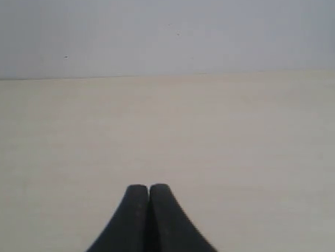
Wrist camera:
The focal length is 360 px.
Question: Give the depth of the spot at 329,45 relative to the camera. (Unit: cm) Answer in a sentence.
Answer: In camera coordinates, the spot at 329,45 has a depth of 70.6 cm.

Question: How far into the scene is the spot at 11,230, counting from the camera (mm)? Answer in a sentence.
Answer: From the viewpoint of this photo, the spot at 11,230 is 357 mm away.

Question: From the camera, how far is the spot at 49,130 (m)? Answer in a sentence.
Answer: The depth of the spot at 49,130 is 0.519 m.

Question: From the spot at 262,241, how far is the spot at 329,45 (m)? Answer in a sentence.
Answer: A string stretched from the spot at 262,241 to the spot at 329,45 would measure 0.487 m.

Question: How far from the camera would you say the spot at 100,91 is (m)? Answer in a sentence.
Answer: Looking through the camera, the spot at 100,91 is about 0.633 m away.

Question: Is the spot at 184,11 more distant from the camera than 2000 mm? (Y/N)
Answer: N

